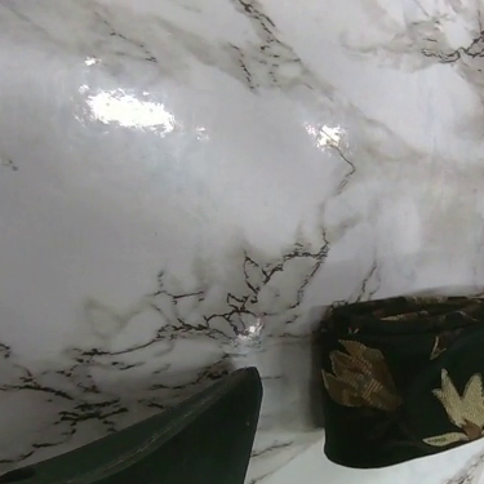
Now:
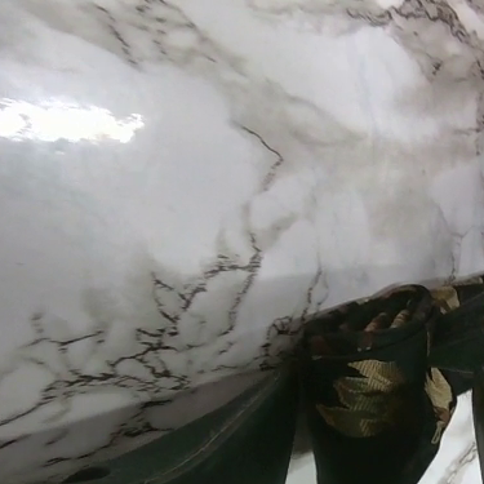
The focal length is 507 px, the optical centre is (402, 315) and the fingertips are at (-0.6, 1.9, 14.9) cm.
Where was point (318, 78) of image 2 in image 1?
[392, 105]
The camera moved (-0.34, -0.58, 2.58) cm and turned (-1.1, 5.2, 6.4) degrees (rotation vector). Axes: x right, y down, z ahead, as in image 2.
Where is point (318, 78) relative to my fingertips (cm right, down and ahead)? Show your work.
Same point in image 1: (392, 105)
Lens distortion: small
With the camera's turn undone = (392, 105) rotated by (1.1, -5.2, -6.4) degrees = (321, 97)
Parallax in y = 97 - 78 = 19 px
Pixels from centre = 97 - 315 = -218 px
Depth = (focal length × move down - pixels from centre × move ahead) / parallax = (507 × (-0.58) - (-218) × 2.58) / 19 = (-294.06 - (-562.44)) / 19 = 268.38 / 19 = 14.1 cm
Right of the camera = (x - centre x) × depth / focal length = (318 - 402) × 14.1 / 507 = -2.3 cm
Down from the camera = (y - centre y) × depth / focal length = (78 - 315) × 14.1 / 507 = -6.6 cm
Offset = (right, down, depth) - fingertips = (-2.3, -6.6, 14.1) - (-0.6, 1.9, 14.9) = (-1.7, -8.5, -0.8) cm
Would the fingertips close on that exact spot? no
